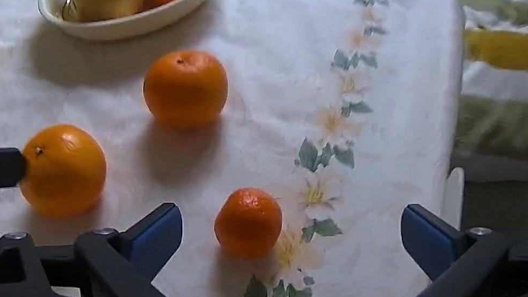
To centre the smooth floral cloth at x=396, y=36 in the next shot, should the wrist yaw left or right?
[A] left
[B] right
B
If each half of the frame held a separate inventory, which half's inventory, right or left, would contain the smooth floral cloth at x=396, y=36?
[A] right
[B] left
A
